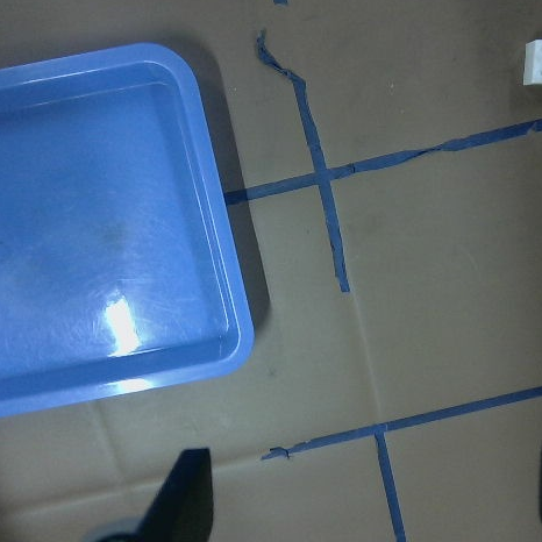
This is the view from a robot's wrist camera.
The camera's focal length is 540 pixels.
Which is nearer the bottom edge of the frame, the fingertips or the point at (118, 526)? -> the point at (118, 526)
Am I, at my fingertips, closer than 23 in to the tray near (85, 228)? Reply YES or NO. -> YES
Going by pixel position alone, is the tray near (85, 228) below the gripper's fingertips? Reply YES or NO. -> NO
